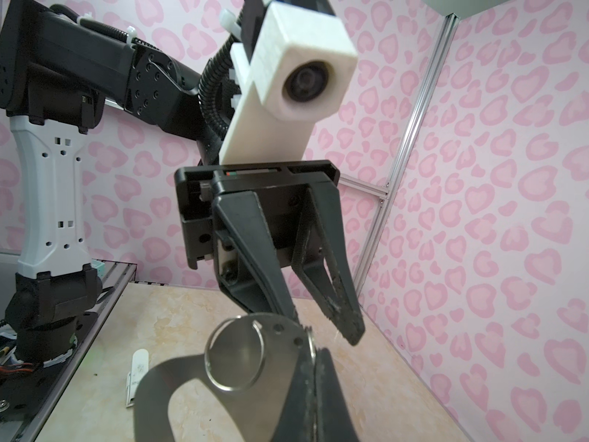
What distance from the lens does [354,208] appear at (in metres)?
0.867

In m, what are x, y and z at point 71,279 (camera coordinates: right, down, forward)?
(-0.322, 0.079, 0.384)

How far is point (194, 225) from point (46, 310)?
36.6 centimetres

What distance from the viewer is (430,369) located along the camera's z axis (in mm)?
619

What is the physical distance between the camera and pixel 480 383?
1.668 feet

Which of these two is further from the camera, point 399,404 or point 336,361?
point 336,361

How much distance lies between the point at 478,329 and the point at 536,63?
0.590m

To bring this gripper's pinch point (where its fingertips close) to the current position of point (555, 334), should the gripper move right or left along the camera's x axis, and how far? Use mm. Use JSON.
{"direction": "right", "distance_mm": 471}

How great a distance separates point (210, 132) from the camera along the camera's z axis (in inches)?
8.23

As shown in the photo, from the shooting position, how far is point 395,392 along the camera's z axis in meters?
0.545

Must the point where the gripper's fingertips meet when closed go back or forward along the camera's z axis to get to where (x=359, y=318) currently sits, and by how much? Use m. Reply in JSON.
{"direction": "forward", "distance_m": 0.020}

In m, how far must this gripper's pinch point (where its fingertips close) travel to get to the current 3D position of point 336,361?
0.568

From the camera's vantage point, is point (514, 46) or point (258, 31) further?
point (514, 46)

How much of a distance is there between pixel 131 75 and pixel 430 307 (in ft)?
2.473

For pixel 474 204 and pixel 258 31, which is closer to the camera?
pixel 258 31

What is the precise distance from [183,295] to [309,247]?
60.5 centimetres

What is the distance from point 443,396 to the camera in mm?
574

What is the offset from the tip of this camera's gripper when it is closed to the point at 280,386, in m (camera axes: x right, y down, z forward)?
(-0.011, 0.009, 0.002)

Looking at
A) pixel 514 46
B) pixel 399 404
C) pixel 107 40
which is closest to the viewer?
pixel 107 40

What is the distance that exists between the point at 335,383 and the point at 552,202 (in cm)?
64.0

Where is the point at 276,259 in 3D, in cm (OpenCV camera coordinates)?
(-0.8, 1.7, 11.8)

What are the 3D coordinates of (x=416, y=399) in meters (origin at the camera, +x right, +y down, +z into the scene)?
(0.279, 0.380, 0.542)

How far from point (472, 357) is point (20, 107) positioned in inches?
34.09

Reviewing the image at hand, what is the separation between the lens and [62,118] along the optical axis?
1.153ft

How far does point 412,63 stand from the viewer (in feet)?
2.563

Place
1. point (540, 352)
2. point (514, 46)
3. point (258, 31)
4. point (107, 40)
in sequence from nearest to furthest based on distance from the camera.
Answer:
1. point (258, 31)
2. point (107, 40)
3. point (540, 352)
4. point (514, 46)

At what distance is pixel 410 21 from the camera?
74.1 centimetres
